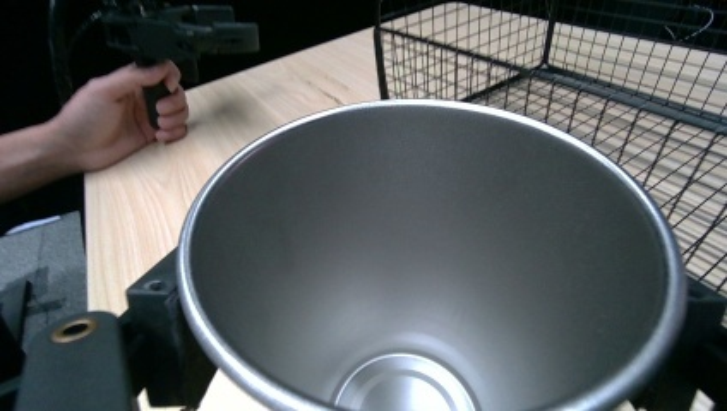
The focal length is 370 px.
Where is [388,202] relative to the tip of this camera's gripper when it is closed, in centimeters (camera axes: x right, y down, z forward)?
(-0.1, -0.7, 0.5)

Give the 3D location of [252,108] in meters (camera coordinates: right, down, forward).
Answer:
(-0.128, -0.113, 0.434)

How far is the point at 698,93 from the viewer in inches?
13.03

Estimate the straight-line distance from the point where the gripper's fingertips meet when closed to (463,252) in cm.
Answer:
2.4

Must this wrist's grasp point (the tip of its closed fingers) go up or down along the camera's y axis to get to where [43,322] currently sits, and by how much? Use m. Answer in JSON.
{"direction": "down", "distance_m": 0.338}

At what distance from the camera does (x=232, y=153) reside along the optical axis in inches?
14.34

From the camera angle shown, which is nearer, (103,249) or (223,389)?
(223,389)

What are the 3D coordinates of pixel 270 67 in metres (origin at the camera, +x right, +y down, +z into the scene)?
(-0.131, -0.194, 0.523)

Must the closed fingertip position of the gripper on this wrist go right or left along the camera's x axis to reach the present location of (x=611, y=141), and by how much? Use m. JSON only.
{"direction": "right", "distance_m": 0.192}

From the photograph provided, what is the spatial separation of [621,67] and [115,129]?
51.4cm

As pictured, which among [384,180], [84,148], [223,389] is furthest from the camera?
[84,148]

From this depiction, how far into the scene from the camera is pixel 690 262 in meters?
0.207

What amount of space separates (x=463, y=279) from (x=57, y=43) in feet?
1.335

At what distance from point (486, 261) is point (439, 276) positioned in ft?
0.061

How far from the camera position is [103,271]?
267mm

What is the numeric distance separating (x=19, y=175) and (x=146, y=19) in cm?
18.5

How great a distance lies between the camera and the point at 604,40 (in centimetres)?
44.1

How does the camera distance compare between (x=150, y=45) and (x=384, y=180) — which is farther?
(x=150, y=45)

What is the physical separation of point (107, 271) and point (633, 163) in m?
0.394

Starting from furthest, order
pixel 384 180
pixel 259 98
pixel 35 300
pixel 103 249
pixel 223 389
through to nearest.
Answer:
pixel 35 300 > pixel 259 98 > pixel 103 249 > pixel 223 389 > pixel 384 180

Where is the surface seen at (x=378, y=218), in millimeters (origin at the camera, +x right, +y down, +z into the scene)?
(5, 4, 120)

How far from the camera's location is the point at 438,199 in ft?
0.374

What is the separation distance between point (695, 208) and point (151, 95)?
448 millimetres

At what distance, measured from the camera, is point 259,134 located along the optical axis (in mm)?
386

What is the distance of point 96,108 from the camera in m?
0.335

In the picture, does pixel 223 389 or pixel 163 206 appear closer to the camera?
pixel 223 389

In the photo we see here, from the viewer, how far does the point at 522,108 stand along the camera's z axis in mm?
352
